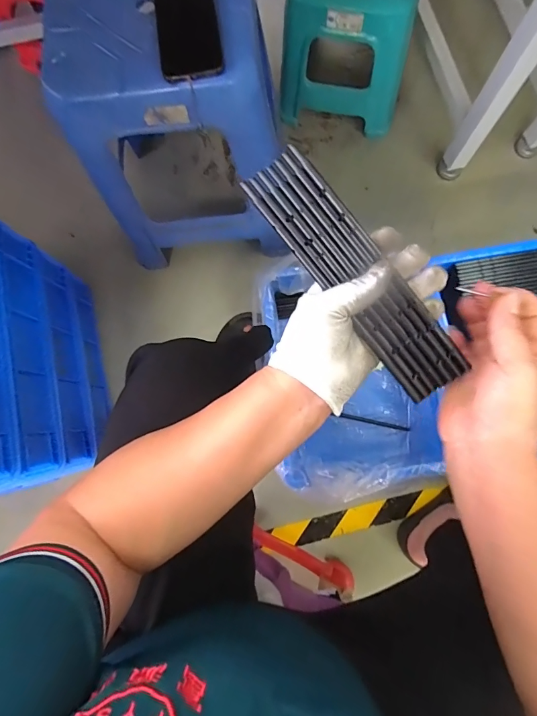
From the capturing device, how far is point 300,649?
36.0cm

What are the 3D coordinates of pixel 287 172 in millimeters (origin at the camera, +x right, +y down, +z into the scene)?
(15, -147, 295)

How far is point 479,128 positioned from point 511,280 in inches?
11.81

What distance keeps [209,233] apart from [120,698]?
74.5cm

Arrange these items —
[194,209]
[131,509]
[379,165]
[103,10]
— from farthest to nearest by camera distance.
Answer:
[194,209] > [379,165] > [103,10] > [131,509]

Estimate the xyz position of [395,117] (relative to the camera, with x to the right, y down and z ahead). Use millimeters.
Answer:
(305, -582, 886)

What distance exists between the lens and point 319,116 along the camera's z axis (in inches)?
36.00

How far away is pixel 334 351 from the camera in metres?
0.276

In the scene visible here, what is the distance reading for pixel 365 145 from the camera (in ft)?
2.920

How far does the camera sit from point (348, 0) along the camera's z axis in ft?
2.111

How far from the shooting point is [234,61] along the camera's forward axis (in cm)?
45.5

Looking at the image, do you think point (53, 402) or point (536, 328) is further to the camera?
point (53, 402)

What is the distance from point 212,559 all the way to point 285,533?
1.325 ft

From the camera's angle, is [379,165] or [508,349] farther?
[379,165]

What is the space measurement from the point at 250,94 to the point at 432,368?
41.2 cm

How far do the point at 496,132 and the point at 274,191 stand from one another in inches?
34.96

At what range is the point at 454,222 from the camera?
2.899 ft

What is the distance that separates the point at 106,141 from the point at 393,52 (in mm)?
573

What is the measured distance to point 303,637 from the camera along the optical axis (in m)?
0.395

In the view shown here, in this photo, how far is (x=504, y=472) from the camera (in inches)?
10.26

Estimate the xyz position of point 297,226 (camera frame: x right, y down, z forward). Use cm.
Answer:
(2.3, -10.6, 30.1)

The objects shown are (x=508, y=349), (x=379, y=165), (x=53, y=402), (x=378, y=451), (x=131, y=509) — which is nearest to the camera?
(x=508, y=349)

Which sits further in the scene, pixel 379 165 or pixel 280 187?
pixel 379 165
